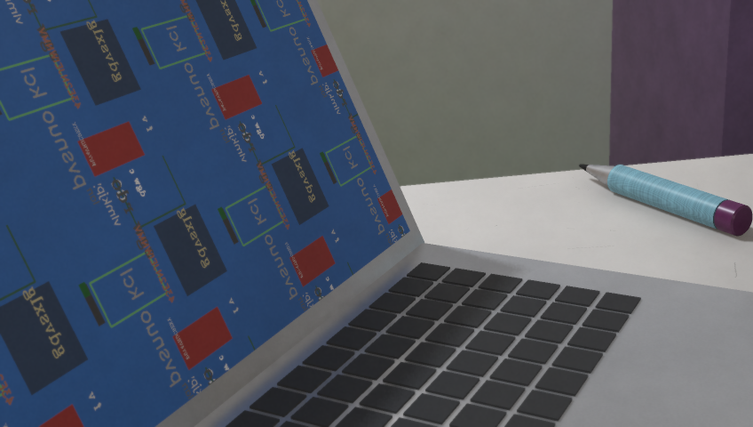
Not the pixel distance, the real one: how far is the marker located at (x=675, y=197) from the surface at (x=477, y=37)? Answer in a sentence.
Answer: The vector from the marker located at (x=675, y=197) to the surface at (x=477, y=37) has a length of 237.4 cm.
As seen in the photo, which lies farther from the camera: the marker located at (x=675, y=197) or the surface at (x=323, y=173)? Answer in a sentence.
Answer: Seen from the camera, of the marker located at (x=675, y=197) and the surface at (x=323, y=173) the further one is the marker located at (x=675, y=197).
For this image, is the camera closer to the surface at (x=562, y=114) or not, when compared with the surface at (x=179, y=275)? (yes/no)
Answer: no
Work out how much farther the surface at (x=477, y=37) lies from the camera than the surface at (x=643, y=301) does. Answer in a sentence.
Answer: The depth of the surface at (x=477, y=37) minus the depth of the surface at (x=643, y=301) comes out to 244.1 cm.
